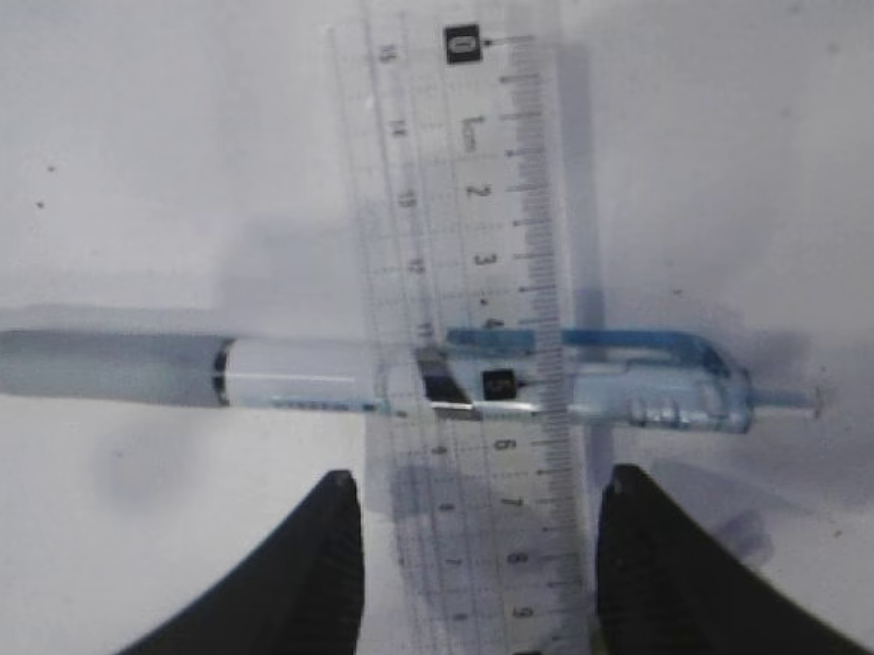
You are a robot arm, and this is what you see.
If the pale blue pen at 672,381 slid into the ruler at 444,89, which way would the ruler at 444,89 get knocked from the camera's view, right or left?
left
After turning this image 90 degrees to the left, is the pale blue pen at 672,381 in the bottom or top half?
top
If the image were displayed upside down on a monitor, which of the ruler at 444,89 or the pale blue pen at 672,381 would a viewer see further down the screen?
the ruler
